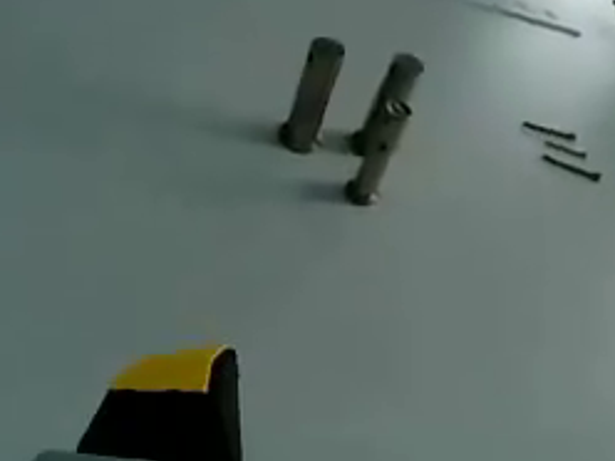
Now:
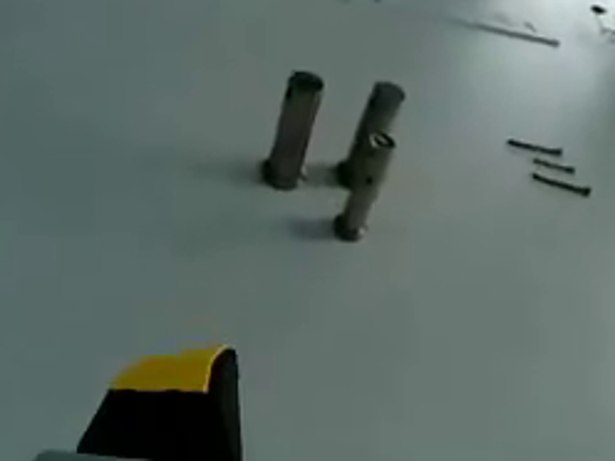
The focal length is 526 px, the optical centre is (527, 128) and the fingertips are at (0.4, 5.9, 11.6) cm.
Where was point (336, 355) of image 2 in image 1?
[339, 318]
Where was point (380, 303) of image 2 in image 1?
[385, 272]
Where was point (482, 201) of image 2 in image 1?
[494, 180]
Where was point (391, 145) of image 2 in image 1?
[407, 113]
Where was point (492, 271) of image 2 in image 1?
[499, 247]
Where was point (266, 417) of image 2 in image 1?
[272, 380]
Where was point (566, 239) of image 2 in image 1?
[575, 223]
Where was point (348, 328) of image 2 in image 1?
[353, 292]
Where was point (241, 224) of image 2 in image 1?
[254, 186]
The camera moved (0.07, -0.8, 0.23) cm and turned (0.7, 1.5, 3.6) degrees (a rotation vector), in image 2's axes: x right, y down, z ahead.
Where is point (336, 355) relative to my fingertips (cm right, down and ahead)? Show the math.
Same point in image 1: (339, 318)
Lens distortion: too large to triangulate
Depth by eye: about 20.7 cm
Right of the camera: about -8.5 cm
Down from the camera: about 10.1 cm
Offset = (right, down, depth) - fingertips = (-8.5, 10.1, 20.7) - (0.4, 5.9, 11.6) = (-8.9, 4.2, 9.1) cm
If I closed now, would that point be between the fingertips? no
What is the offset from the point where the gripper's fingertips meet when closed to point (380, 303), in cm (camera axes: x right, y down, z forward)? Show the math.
Same point in image 1: (385, 272)
Lens distortion: too large to triangulate
Depth by eye: about 24.4 cm
Right of the camera: about -7.3 cm
Down from the camera: about 8.7 cm
Offset = (right, down, depth) - fingertips = (-7.3, 8.7, 24.4) - (0.4, 5.9, 11.6) = (-7.7, 2.8, 12.8) cm
If I closed now, would that point be between the fingertips? no
